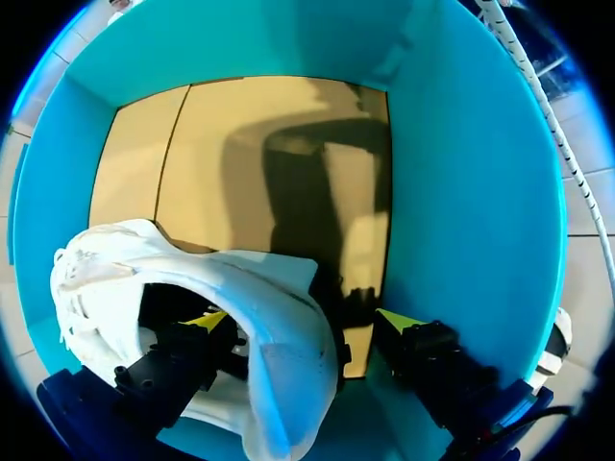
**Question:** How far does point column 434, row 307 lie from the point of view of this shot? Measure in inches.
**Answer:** Approximately 3.4 in.

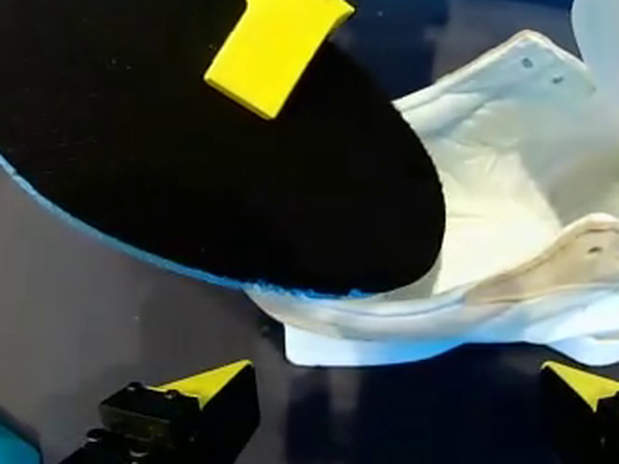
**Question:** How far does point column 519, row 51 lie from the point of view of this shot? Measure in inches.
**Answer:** Approximately 4.1 in.

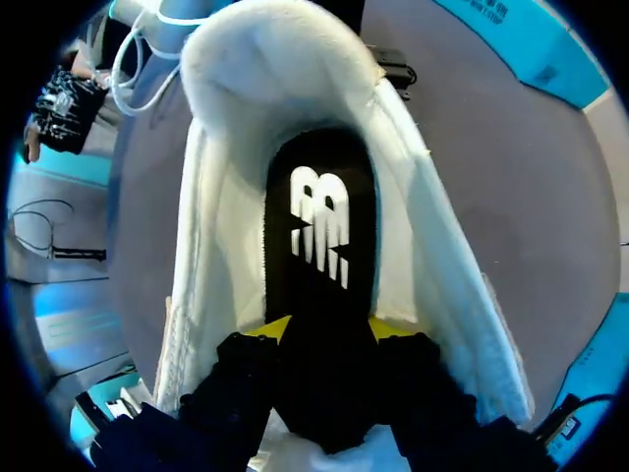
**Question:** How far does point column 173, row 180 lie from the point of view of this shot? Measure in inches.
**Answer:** Approximately 6.2 in.

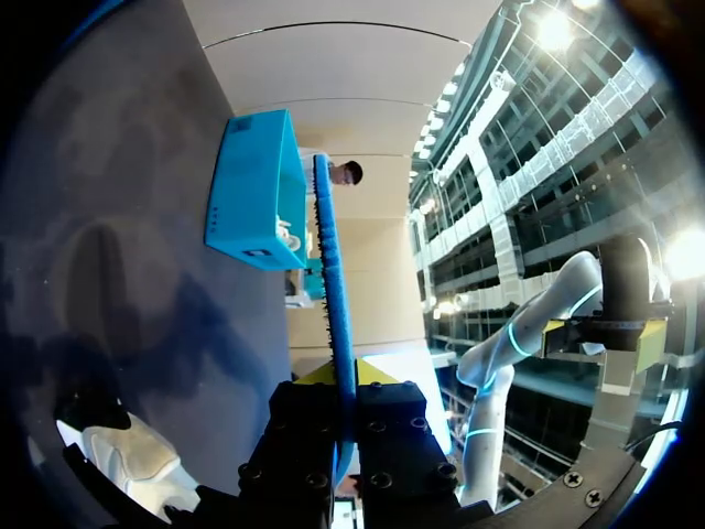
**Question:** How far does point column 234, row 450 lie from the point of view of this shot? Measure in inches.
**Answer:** Approximately 13.0 in.

